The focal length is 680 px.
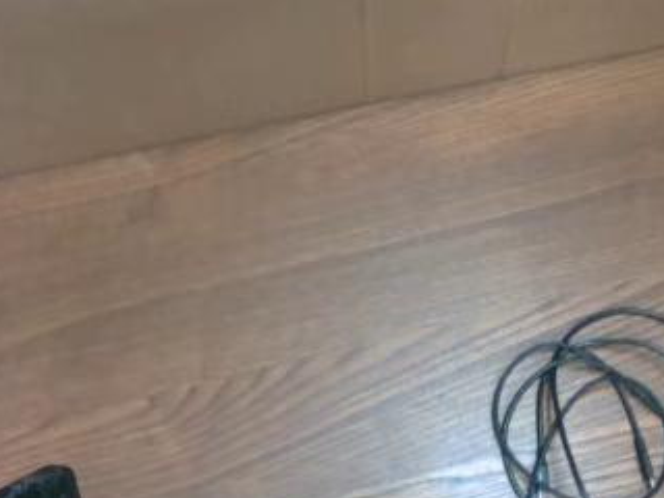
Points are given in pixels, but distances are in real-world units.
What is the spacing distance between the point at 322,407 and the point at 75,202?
0.32 m

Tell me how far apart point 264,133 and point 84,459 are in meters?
0.35

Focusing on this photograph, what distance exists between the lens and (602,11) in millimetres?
655

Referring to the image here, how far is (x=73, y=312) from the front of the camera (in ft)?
2.08

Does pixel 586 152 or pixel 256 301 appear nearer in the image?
pixel 256 301

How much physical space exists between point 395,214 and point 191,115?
0.22 m

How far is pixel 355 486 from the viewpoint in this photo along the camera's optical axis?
0.54 metres

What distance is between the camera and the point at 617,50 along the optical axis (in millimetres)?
711

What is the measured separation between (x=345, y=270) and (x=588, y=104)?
317 millimetres

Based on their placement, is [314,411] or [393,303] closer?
[314,411]

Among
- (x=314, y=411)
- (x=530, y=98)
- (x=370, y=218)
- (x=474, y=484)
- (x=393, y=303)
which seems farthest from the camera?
(x=530, y=98)

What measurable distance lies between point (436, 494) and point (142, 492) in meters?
0.24

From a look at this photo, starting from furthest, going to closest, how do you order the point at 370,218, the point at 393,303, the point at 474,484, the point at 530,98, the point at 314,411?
the point at 530,98 → the point at 370,218 → the point at 393,303 → the point at 314,411 → the point at 474,484

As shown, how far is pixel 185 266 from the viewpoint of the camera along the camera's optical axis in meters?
0.65

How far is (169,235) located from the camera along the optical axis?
26.09 inches

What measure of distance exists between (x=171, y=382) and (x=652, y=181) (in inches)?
19.45

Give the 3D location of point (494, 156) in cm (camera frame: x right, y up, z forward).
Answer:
(16.6, 9.4, 67.2)

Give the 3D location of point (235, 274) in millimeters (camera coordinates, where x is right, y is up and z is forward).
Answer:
(-86, -24, 638)

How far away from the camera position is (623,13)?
66.3cm

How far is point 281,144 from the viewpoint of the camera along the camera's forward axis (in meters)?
0.70

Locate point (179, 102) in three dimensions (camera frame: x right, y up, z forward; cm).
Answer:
(-14.1, 13.7, 66.4)

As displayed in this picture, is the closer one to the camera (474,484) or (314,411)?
(474,484)

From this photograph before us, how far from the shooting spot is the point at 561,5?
640 millimetres
